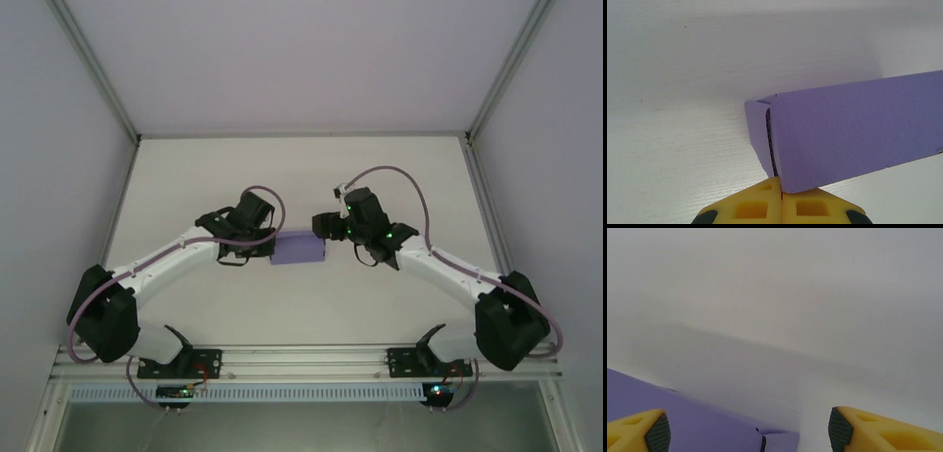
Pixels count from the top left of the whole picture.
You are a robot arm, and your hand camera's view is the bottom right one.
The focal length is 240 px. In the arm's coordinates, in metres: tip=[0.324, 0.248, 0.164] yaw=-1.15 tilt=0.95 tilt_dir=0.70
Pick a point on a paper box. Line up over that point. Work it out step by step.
Paper box: at (706, 440)
Going straight down, the gripper lands at: (808, 432)
Gap right in the picture ~ -0.042 m
Gap up in the picture ~ -0.006 m
Picture right, in the arm's axes = (cos(yaw), sin(yaw)) = (cos(-1.15), sin(-1.15)) = (0.408, -0.913)
Picture up, in the arm's axes = (-sin(yaw), cos(yaw)) = (0.913, 0.408)
Move = gap right * picture right + gap up * picture up = -0.042 * (0.408, -0.913) + (-0.006) * (0.913, 0.408) = (-0.023, 0.036) m
Goal = tip + move = (0.324, 0.248) + (-0.023, 0.036) = (0.301, 0.284) m
Distance to move = sqrt((-0.023)**2 + 0.036**2) = 0.043 m
Lined up already (within 0.02 m)? 0.043 >= 0.02, so no
